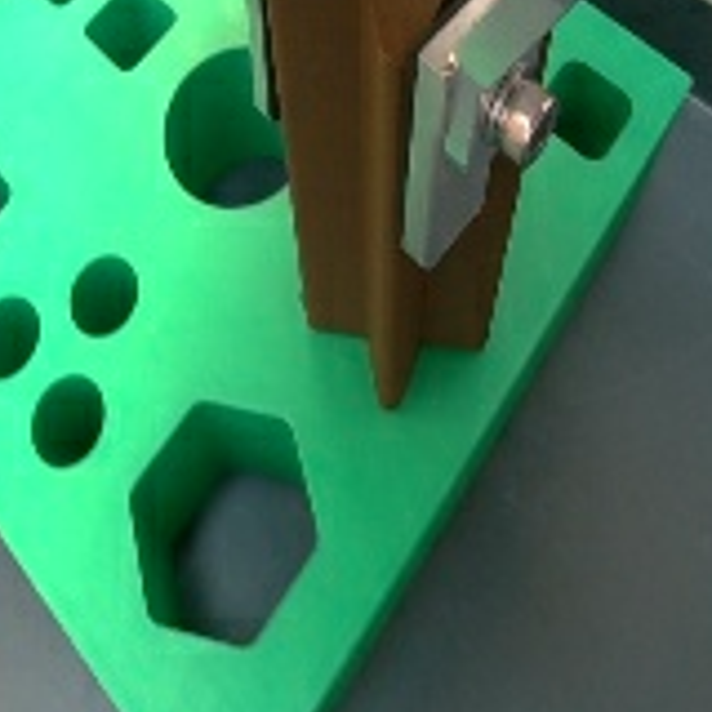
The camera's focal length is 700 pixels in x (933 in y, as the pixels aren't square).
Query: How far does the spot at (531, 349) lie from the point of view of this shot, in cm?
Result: 20.9 cm.
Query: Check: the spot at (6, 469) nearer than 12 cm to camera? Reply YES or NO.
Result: NO.
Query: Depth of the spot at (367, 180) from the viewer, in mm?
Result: 150 mm.
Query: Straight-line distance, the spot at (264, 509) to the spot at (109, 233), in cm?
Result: 8.7 cm.
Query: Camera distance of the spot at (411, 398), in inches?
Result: 8.0 in.
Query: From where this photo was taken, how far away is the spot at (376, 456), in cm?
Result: 19.9 cm.
